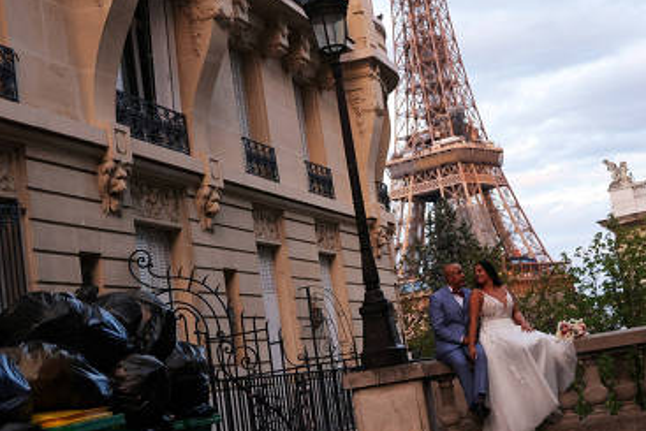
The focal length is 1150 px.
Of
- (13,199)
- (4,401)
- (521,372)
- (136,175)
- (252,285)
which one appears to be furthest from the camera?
(252,285)

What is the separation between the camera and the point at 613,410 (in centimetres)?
1001

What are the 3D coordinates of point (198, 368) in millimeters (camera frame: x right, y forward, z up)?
(-748, 7063, -920)

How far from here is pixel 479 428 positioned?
1021 centimetres

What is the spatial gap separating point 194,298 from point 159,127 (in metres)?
2.40

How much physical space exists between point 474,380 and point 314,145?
510 inches

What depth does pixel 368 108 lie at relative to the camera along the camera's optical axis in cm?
2304

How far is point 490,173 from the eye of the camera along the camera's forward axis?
6834cm

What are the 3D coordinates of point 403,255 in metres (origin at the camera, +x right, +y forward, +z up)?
(4.14, 58.61, -2.06)

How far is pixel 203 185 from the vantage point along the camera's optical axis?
53.4 ft

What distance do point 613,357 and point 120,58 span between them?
7.59 metres

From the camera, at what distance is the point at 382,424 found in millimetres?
10384

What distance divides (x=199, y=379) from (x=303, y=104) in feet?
51.8

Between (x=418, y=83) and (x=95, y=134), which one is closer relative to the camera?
(x=95, y=134)

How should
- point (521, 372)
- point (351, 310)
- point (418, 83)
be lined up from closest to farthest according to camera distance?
point (521, 372)
point (351, 310)
point (418, 83)

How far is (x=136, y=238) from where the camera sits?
14752 millimetres

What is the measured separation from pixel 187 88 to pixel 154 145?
76.4 inches

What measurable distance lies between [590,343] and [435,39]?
66316 mm

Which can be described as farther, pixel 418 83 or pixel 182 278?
pixel 418 83

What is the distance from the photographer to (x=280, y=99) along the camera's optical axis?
2052cm

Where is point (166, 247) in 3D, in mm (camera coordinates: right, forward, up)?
(-2116, 15855, -424)

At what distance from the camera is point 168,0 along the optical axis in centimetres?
1690

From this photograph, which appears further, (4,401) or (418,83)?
(418,83)
